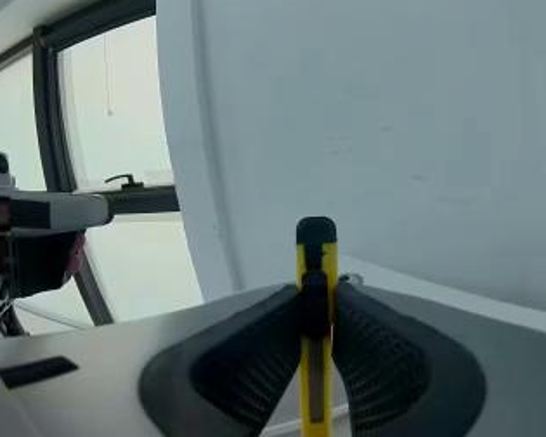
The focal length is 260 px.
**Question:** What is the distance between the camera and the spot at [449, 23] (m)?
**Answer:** It's 0.439 m away.

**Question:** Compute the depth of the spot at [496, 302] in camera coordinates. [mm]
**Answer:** Somewhere near 385 mm.

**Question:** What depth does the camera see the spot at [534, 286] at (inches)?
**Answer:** Approximately 24.1 in.

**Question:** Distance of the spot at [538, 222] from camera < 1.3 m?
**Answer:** Yes.

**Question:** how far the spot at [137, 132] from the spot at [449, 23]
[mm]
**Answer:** It's about 1188 mm.

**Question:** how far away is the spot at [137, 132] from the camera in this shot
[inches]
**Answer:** About 40.7 in from the camera.

